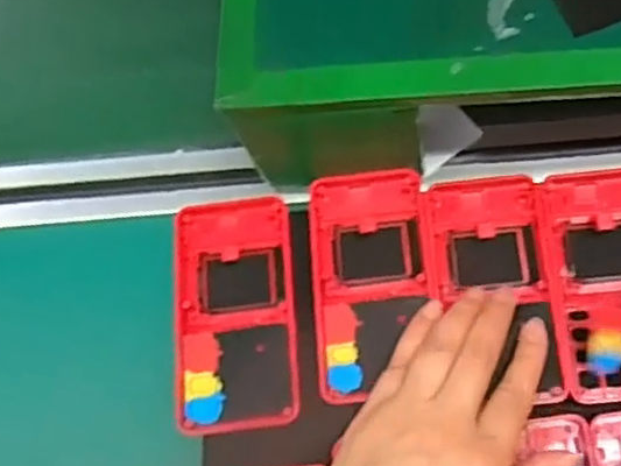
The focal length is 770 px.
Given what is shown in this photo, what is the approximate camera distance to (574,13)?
347 millimetres

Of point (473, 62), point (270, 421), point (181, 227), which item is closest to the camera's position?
point (473, 62)

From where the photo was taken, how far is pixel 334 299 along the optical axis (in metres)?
0.411

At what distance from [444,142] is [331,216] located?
82 millimetres

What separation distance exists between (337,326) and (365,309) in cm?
1.7

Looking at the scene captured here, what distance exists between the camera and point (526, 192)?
409mm

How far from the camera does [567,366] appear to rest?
14.80 inches

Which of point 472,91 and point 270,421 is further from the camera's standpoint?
point 270,421

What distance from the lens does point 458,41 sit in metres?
0.356

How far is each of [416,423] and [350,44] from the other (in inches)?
7.04

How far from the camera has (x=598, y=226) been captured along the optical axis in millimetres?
392

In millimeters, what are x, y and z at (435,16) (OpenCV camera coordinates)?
(60, -104, 364)

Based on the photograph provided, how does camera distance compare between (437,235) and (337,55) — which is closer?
(337,55)

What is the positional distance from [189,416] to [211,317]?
5.4 centimetres

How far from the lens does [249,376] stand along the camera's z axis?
1.346 ft

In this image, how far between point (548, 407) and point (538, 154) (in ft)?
0.501

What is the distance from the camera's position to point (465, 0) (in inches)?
14.35

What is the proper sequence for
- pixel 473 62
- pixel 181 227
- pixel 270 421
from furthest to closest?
pixel 181 227 > pixel 270 421 > pixel 473 62

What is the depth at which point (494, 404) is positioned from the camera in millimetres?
356

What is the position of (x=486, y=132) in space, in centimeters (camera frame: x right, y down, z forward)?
(10.4, -6.0, 44.7)

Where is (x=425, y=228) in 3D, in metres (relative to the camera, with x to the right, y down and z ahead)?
(0.062, -0.002, 0.412)

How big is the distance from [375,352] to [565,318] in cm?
9.9
